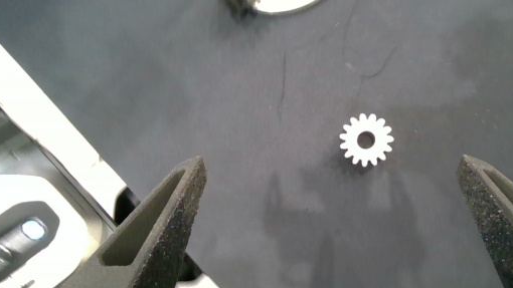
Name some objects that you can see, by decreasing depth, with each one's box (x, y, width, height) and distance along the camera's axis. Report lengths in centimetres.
1. white round object: [21, 220, 25, 21]; 36.2 cm
2. white plastic gear: [340, 113, 54, 55]; 25.6 cm

